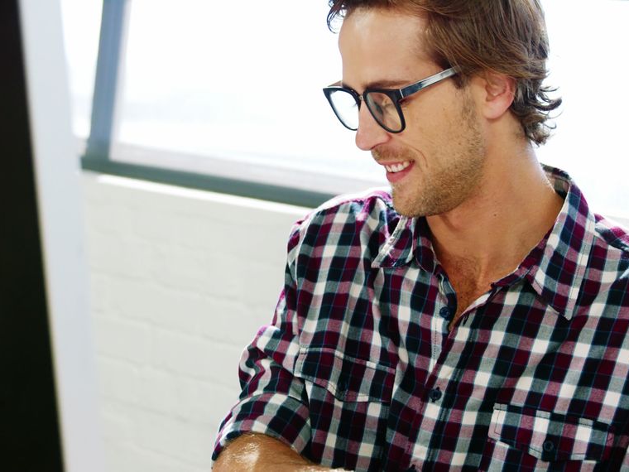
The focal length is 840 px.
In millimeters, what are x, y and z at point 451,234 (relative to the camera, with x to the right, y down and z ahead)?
(208, -2, 1284)

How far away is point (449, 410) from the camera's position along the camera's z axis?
3.84 ft

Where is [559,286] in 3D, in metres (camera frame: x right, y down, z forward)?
(0.33, 0.07, 1.13)

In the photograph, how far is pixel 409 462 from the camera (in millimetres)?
1189

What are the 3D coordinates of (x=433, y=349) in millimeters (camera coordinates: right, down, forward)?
(169, 161, 1205)

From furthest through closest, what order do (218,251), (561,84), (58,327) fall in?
(218,251), (561,84), (58,327)

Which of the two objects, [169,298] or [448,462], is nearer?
[448,462]

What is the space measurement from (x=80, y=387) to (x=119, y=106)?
2.04 meters

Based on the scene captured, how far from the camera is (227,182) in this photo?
6.84 ft

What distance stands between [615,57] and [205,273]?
1032mm

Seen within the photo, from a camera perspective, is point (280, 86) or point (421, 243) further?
point (280, 86)

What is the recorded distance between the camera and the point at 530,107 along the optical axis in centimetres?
129

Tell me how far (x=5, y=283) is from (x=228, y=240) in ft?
5.31

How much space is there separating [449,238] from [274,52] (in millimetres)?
964

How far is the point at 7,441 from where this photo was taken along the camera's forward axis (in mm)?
398

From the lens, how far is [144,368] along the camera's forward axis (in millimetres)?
2193

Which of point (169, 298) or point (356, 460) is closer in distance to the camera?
point (356, 460)

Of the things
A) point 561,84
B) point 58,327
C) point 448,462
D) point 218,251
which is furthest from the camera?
point 218,251

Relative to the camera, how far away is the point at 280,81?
209 centimetres

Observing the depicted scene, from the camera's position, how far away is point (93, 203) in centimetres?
217

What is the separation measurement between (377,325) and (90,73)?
56.8 inches

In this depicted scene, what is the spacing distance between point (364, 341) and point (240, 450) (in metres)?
0.24

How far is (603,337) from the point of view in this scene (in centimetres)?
112
